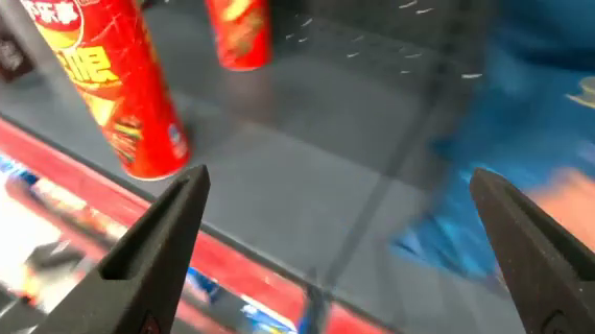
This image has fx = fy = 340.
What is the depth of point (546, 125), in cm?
21.4
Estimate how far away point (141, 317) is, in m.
0.072
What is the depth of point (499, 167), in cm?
23.1
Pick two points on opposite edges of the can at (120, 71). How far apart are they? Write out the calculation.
Real size ≈ 6.1 cm
Edges: (82, 96), (153, 51)
Apparent size = sqrt((153 - 82)^2 + (96 - 51)^2) = 84 px
